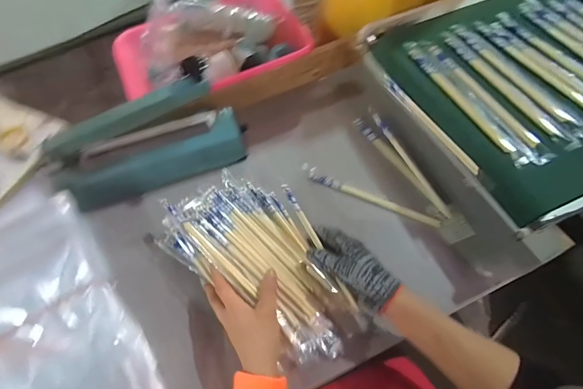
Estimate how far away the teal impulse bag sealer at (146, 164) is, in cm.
52.6
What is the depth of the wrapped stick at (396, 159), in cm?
56.4
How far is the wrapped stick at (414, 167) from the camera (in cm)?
55.3
